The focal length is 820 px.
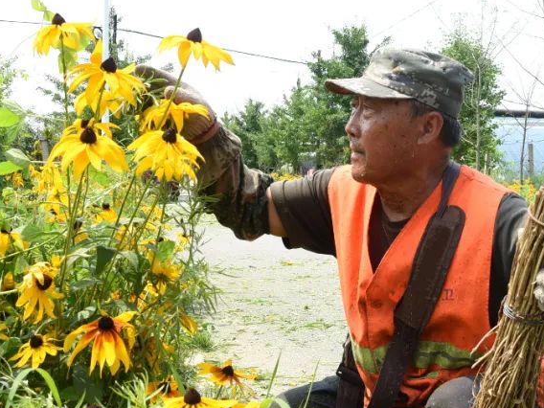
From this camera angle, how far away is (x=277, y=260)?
37.0 ft

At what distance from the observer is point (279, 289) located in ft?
27.5

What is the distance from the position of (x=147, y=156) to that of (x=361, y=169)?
884 millimetres

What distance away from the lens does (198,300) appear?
2897mm

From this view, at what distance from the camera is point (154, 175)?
236 centimetres

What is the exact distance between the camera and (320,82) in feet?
100

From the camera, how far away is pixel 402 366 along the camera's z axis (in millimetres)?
2533

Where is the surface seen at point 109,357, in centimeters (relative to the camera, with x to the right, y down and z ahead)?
(-38, 36, 197)

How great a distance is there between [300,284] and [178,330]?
6.30m

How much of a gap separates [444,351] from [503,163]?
24977mm

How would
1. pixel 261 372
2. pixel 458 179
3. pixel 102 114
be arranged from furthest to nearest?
pixel 261 372 > pixel 458 179 > pixel 102 114

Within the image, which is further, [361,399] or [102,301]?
[361,399]

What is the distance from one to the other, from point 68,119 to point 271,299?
547 centimetres

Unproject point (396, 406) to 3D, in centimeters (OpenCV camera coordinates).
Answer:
(41, 66, 264)

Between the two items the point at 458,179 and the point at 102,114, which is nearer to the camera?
the point at 102,114

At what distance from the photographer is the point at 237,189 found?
300cm

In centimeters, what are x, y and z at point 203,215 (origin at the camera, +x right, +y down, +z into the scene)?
(-23, 4, 284)

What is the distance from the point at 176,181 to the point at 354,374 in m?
0.95

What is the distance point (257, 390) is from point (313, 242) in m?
1.45

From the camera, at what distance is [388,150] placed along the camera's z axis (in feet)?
8.80

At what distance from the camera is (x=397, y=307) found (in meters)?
2.57

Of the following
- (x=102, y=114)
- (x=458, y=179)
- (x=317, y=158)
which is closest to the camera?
(x=102, y=114)

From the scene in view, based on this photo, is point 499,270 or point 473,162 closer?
point 499,270
